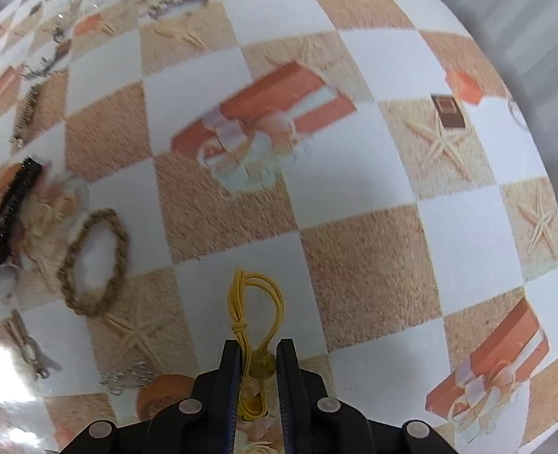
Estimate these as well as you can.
What's the camera depth reading for the spot at column 236, row 343? Tell me briefly.
Answer:
Maybe 10.8 cm.
Tell me which of the spot at column 170, row 94 and the spot at column 233, row 300 is more distant from the lens. Answer in a sentence.
Answer:
I'd go with the spot at column 170, row 94.
Estimate, in the real 3D scene, the distance from the spot at column 233, row 300 to the spot at column 170, row 94. Tell me briefly.
Answer:
Roughly 13.1 cm.
Estimate the distance from the camera to the spot at column 395, row 344. Tell me briefly.
Answer:
13.5 cm or so.
Is the spot at column 74, row 323 in excess of 9 cm from the lens? Yes or no?
Answer:
yes
What's the depth of the spot at column 318, row 246 in this frame? Answer in a sentence.
Answer:
The depth is 14.5 cm.
What's the distance from my viewpoint to the spot at column 131, row 406? Answer in a sentence.
Answer:
I'd say 13.1 cm.
